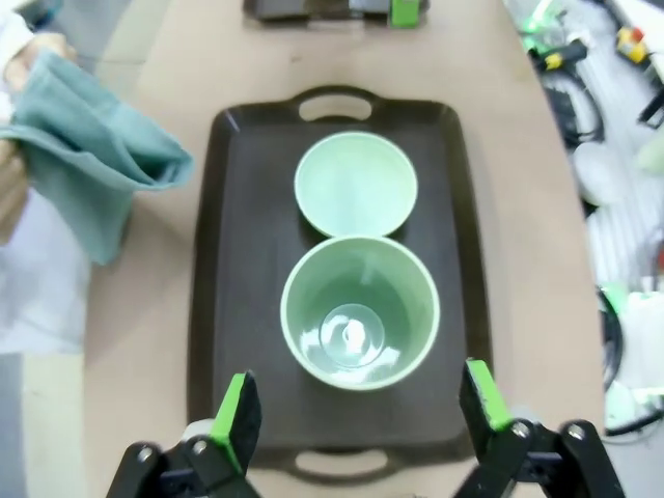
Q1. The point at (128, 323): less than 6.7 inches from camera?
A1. no

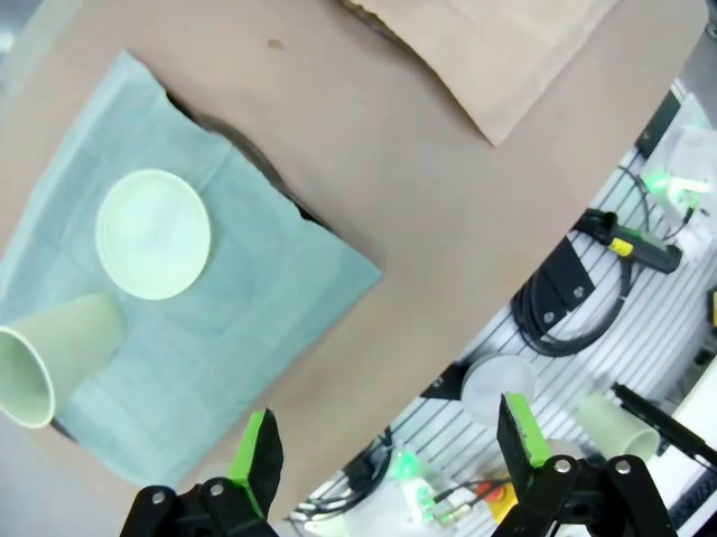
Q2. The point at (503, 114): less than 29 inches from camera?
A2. yes

